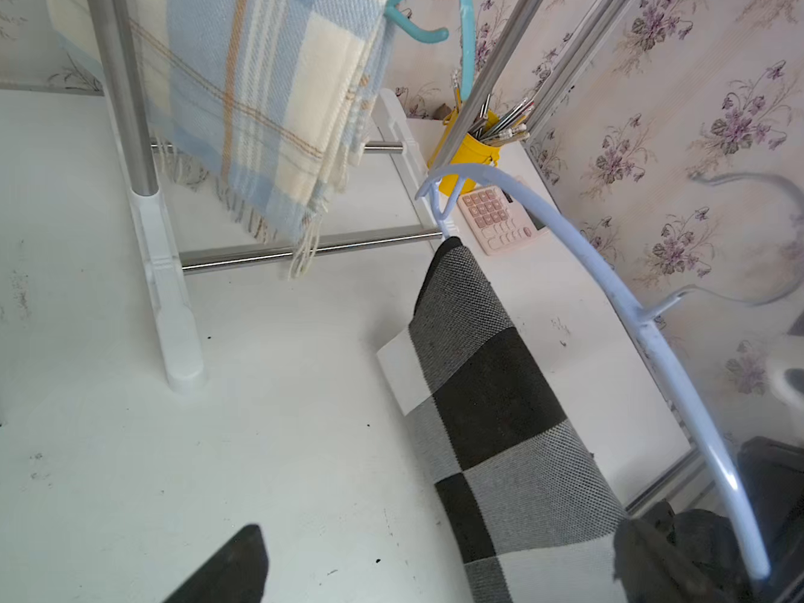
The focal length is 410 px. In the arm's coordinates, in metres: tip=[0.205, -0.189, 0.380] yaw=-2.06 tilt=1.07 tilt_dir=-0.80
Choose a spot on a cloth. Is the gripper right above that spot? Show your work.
Cloth: pixel (535, 512)
Going straight down, the gripper lands at: (254, 557)
Error right in the image ~ 0.171 m
Error up in the image ~ 0.025 m
Image right, in the arm's axes = (cos(yaw), sin(yaw)) = (cos(-2.06), sin(-2.06)) = (-0.470, -0.883)
Image up, in the arm's axes = (-sin(yaw), cos(yaw)) = (0.883, -0.470)
Move = error right * image right + error up * image up = 0.171 * (-0.470, -0.883) + 0.025 * (0.883, -0.470) = (-0.058, -0.163) m
Target = tip + move = (0.205, -0.189) + (-0.058, -0.163) = (0.147, -0.352) m
Distance to move = sqrt((-0.058)**2 + (-0.163)**2) = 0.173 m
Lined up (within 0.02 m)? 0.173 >= 0.02, so no
